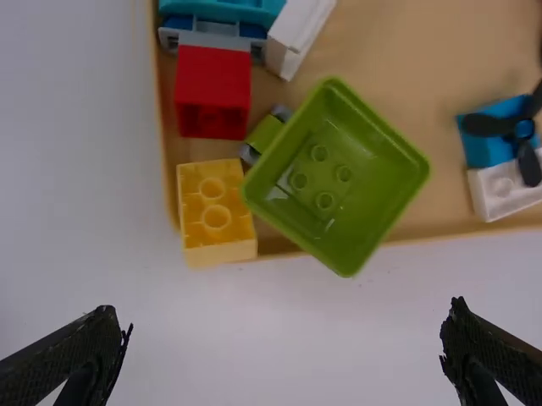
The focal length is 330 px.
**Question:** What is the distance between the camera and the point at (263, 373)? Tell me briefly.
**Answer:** Around 0.197 m.

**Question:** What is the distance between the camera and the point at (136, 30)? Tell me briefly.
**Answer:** Around 0.162 m.

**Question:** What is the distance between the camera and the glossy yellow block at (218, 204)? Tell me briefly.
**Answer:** Around 0.153 m.

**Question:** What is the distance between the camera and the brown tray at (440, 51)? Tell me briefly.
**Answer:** Around 0.190 m.

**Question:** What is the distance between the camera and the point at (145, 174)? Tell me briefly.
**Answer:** Around 0.171 m.

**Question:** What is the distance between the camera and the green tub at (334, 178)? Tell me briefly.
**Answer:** Around 0.165 m.

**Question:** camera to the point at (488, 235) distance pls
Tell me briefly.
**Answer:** Its depth is about 0.213 m.

